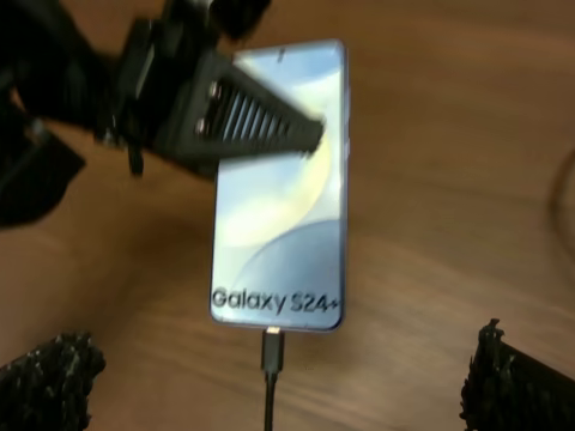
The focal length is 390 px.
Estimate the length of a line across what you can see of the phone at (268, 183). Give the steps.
True span ≈ 7.0 cm
Edge pixels: (217, 182), (347, 186)
Span in pixels = √((347 - 217)² + (186 - 182)²) = 130 px
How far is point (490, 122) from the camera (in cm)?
46.7
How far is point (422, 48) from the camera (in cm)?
53.7
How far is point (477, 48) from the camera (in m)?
0.519
